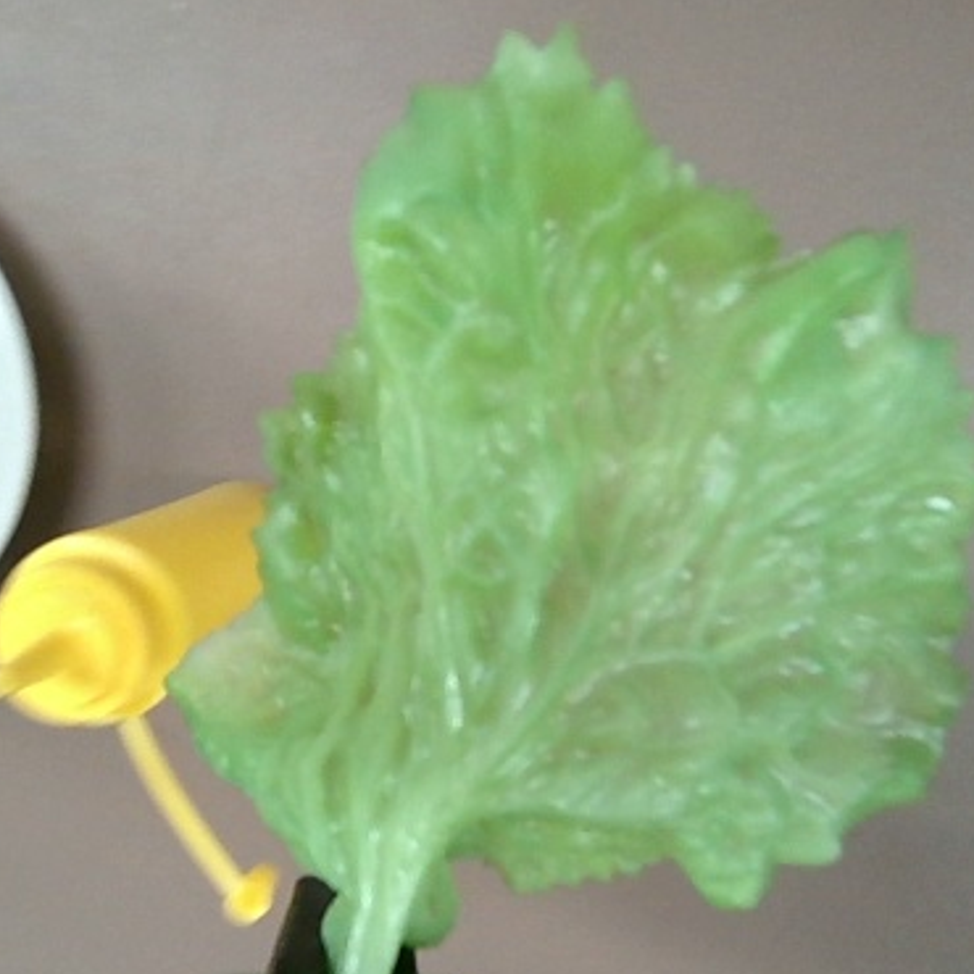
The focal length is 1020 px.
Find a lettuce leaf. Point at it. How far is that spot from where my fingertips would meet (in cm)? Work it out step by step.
Where the fingertips would meet: pixel (360, 943), depth ~ 16.4 cm
Lettuce leaf: pixel (622, 504), depth ~ 11.9 cm
Ahead = object depth - fingertip depth = 11.9 - 16.4 = -4.5 cm
Right of the fingertips ~ 3.4 cm
Down from the fingertips ~ -6.8 cm
Total distance = sqrt(ahead**2 + right**2 + down**2) = sqrt((-4.5)**2 + 3.4**2 + (-6.8)**2) = 8.8 cm
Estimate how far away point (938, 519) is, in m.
0.126
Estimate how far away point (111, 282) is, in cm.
36.9
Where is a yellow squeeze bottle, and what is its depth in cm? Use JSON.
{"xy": [101, 609], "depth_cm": 23.3}
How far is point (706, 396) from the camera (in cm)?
12.1
